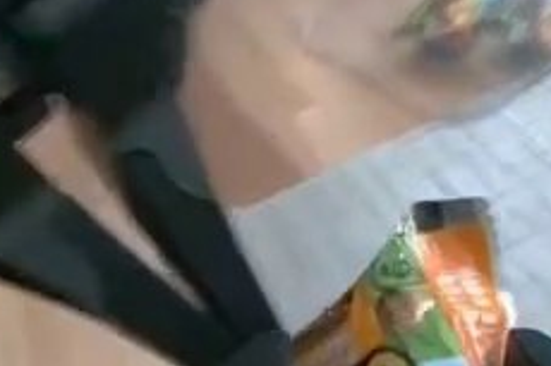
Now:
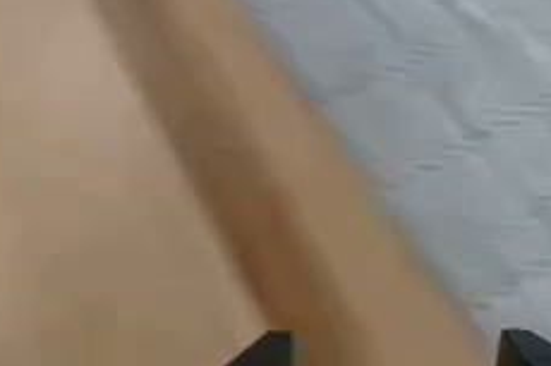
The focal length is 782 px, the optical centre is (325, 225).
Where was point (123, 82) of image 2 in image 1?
out of view
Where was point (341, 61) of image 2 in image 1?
out of view
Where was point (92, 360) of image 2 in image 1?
out of view
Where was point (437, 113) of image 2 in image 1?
out of view
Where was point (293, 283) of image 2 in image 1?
out of view
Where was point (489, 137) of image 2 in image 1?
out of view
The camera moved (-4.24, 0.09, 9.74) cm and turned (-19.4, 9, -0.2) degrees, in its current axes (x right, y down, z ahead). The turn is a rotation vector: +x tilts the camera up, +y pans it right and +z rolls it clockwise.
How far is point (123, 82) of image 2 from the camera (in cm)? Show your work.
Same point in image 1: out of view, so can't triangulate
Estimated depth ≈ 18.3 cm
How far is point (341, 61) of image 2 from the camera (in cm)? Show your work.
Same point in image 1: out of view, so can't triangulate
Estimated depth ≈ 18.1 cm
